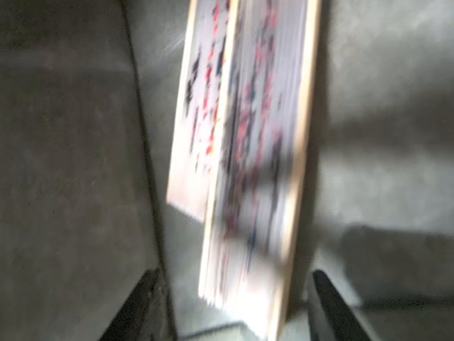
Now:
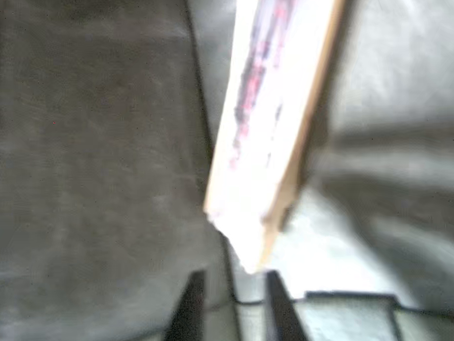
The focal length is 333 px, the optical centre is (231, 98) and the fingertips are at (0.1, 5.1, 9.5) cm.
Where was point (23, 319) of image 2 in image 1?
out of view
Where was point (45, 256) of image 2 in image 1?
out of view
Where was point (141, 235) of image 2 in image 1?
[78, 269]
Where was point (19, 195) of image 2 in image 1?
out of view
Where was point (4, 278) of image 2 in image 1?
out of view
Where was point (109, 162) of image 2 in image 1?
[45, 192]
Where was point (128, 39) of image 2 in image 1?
[68, 71]
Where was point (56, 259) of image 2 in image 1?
out of view
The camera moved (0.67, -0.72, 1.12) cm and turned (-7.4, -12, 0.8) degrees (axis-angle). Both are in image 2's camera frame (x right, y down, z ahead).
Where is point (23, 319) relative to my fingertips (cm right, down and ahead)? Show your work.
Match in image 1: out of view, so can't triangulate
Estimated depth ≈ 10.1 cm
Right of the camera ≈ -6.3 cm
Down from the camera ≈ 6.3 cm
From the fingertips = (right, down, depth) − fingertips = (-6.3, 6.3, 10.1) − (0.1, 5.1, 9.5) = (-6.4, 1.2, 0.6) cm
Is that point where the fingertips would close? no
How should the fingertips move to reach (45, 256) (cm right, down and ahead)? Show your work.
Match in image 1: out of view, so can't triangulate
Estimated depth ≈ 11.1 cm
Right of the camera ≈ -6.2 cm
Down from the camera ≈ 4.9 cm
From the fingertips = (right, down, depth) − fingertips = (-6.2, 4.9, 11.1) − (0.1, 5.1, 9.5) = (-6.3, -0.2, 1.6) cm
Is that point where the fingertips would close? no
